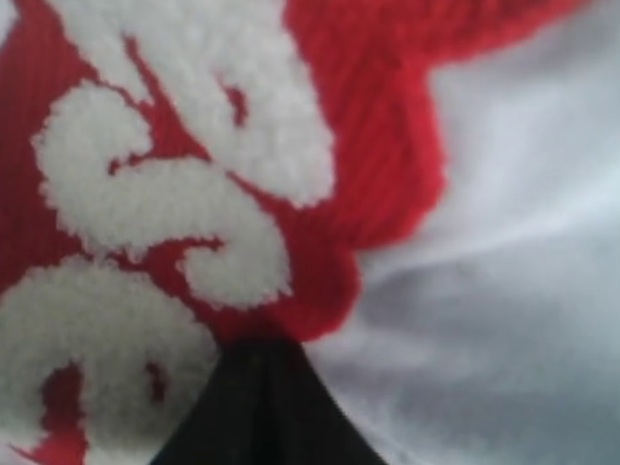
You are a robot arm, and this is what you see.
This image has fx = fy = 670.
**Question:** Now find how far point x=39, y=140 is from point x=250, y=446.
(A) 2.2 inches
(B) 1.3 inches
**Answer:** A

**Question:** What's the range from the camera to point x=56, y=255?
(A) 20.7 inches
(B) 4.4 inches
(C) 9.6 inches
**Answer:** B

**Question:** Guess how far point x=185, y=188 is from the lens.
(A) 4.1 inches
(B) 2.6 inches
(C) 6.4 inches
**Answer:** A

